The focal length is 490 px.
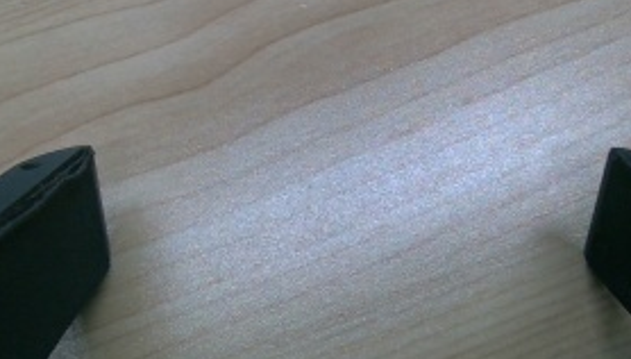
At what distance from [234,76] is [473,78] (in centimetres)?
5.6

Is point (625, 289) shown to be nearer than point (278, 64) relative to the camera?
Yes

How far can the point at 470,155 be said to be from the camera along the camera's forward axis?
10.8cm

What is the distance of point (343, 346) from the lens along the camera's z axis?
9.3 cm

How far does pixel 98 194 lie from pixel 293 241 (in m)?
0.038

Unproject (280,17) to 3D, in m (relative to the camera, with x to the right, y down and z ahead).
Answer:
(-0.009, -0.040, 0.121)

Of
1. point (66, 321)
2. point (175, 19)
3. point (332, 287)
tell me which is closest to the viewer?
point (66, 321)

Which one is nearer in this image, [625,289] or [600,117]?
[625,289]

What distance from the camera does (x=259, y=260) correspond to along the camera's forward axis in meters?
0.099

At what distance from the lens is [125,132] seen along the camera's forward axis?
0.357 feet

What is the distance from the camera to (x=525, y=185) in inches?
4.17

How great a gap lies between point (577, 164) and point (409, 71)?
1.68 inches

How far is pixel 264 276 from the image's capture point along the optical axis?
98 mm

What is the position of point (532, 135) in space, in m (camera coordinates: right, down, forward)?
(0.049, -0.010, 0.110)

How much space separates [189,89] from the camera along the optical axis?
113mm

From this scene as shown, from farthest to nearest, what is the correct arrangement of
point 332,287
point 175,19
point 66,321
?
point 175,19 → point 332,287 → point 66,321

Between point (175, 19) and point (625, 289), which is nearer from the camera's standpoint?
point (625, 289)

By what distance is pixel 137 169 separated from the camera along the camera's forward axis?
0.106 m

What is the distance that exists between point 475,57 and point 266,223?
0.064 metres

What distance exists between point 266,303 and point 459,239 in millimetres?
41

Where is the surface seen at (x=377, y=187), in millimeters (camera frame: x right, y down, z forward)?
(13, 2, 105)

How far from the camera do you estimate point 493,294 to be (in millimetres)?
97

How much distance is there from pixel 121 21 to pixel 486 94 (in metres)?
0.090
